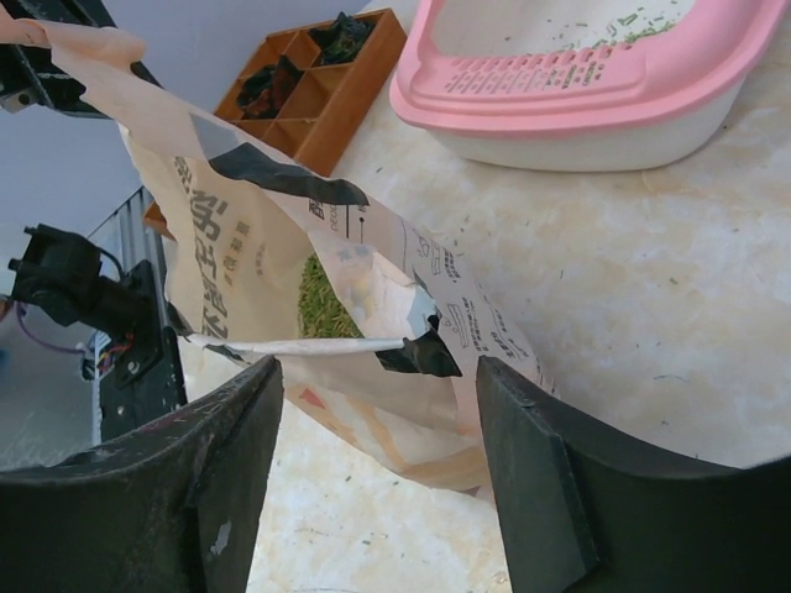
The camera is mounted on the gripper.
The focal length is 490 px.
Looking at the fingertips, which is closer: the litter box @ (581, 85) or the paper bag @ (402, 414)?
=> the paper bag
